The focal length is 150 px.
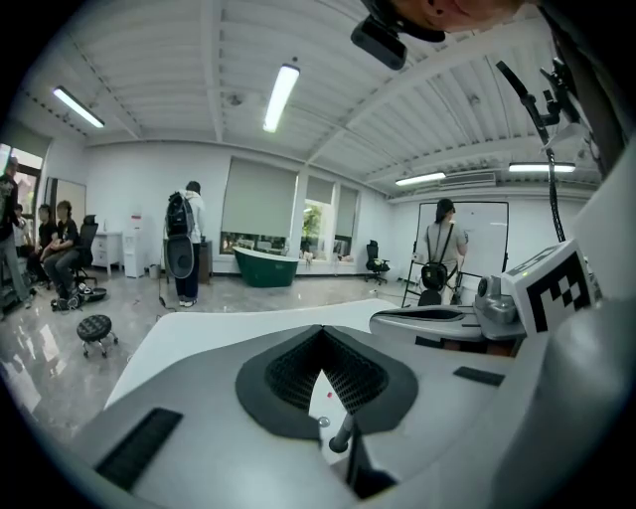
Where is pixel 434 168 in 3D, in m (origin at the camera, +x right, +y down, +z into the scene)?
(2.576, -1.907, 2.651)

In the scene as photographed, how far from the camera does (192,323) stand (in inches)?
21.41

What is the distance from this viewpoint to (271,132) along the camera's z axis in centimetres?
233.9

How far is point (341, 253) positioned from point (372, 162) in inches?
99.48

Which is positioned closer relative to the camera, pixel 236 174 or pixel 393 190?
pixel 236 174

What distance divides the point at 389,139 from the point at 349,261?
3.191 metres

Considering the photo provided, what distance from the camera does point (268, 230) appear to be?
336.0cm

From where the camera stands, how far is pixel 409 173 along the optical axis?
303.0 cm

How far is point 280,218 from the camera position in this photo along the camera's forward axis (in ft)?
11.281

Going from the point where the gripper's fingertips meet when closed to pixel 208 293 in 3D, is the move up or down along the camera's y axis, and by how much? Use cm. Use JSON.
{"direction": "down", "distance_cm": 58.9}

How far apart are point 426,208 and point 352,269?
2854mm

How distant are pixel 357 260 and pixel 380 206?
195.3 centimetres

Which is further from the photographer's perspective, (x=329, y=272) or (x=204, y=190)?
(x=329, y=272)

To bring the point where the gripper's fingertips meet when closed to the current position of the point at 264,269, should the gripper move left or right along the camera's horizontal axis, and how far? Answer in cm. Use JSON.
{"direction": "left", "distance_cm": 100.3}

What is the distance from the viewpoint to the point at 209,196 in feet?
8.389

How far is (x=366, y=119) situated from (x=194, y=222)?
2.739 meters

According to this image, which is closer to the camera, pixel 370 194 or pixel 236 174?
pixel 236 174

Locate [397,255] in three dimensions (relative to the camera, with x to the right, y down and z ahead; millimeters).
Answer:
(2542, 112, 4632)

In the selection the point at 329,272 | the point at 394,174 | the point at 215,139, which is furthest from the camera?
the point at 329,272

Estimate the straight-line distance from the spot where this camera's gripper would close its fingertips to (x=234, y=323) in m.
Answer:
0.762

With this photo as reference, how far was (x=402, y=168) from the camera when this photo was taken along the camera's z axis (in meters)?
2.832

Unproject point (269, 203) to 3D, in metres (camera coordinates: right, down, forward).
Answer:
(-1.167, -1.131, 3.248)

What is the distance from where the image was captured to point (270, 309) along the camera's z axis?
1941 millimetres

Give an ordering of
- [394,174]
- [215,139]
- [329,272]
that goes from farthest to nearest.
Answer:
[329,272], [394,174], [215,139]

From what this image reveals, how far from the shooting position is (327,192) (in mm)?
3817

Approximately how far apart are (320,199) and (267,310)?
295.3cm

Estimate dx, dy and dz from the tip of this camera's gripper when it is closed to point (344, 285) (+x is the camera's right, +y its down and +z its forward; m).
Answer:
(0.541, 0.723, 3.323)
